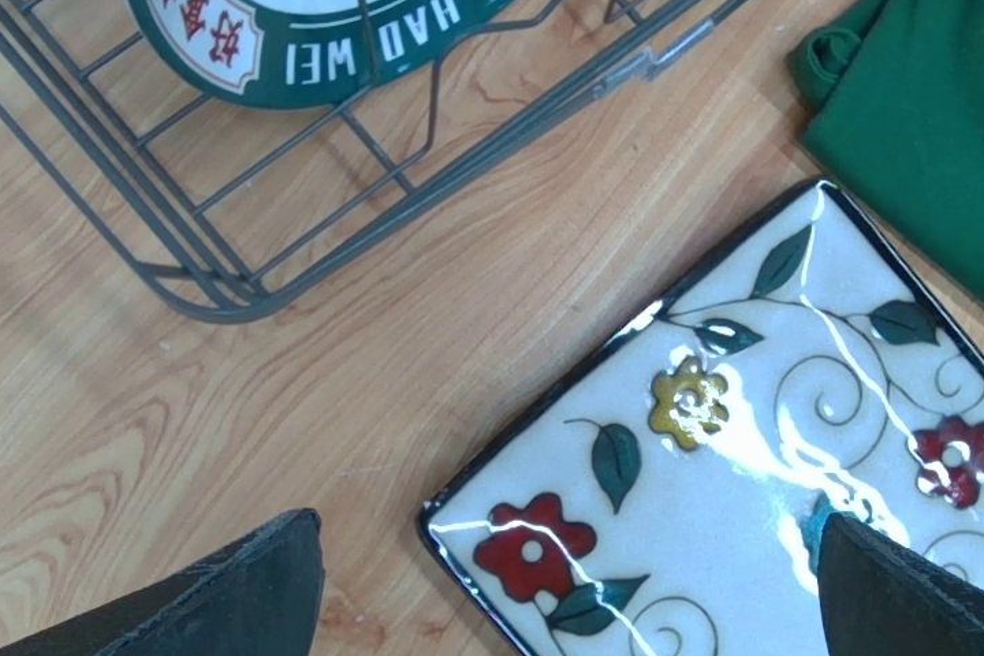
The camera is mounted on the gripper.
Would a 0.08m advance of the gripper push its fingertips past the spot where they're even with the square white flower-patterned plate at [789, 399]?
nope
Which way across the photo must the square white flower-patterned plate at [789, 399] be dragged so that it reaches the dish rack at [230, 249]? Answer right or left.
left
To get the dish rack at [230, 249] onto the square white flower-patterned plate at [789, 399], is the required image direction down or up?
down
